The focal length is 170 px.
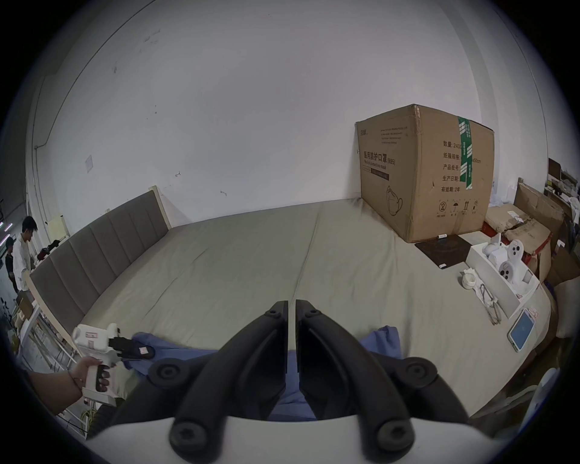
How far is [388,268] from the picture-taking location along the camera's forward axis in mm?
462

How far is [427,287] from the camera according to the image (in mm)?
354

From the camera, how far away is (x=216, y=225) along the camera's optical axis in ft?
3.36

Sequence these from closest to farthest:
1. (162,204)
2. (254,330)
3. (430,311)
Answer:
(254,330), (430,311), (162,204)

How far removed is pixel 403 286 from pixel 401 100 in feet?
3.81

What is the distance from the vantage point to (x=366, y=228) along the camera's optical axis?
2.279 feet

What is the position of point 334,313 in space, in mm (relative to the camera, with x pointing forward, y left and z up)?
(367, -105, -191)

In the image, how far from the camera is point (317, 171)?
103.3cm

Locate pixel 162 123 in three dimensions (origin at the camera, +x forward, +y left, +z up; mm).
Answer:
(853, 935, 796)

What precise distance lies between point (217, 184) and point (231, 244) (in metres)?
0.55

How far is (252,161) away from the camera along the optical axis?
1015 mm

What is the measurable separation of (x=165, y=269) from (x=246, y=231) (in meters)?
0.45

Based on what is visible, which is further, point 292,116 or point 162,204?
point 162,204

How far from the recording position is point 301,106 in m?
0.84

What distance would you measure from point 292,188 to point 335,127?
1.579 ft

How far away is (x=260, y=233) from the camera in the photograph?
80.9 cm

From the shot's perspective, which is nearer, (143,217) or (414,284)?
(414,284)

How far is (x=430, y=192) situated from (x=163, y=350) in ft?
3.05

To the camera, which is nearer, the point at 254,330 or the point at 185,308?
the point at 254,330

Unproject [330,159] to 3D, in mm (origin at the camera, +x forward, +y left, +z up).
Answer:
(992, -255, 458)

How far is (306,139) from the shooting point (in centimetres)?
94.2

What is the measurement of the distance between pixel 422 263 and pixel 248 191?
103.9 centimetres

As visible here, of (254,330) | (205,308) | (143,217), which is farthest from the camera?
(143,217)
